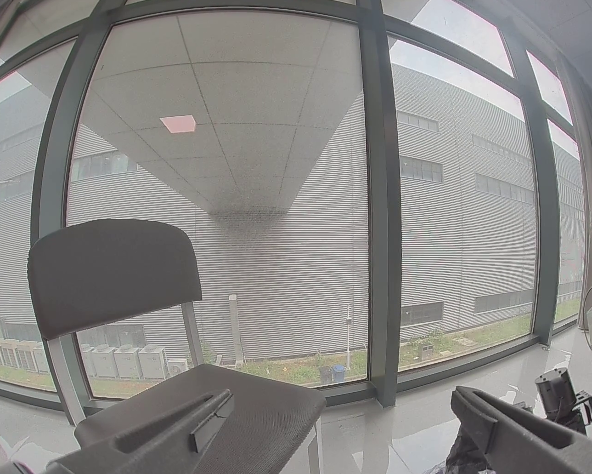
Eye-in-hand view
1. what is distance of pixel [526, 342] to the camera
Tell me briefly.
Looks like 103.4 cm.
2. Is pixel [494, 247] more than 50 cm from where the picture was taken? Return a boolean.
True
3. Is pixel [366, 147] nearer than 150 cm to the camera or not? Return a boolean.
True
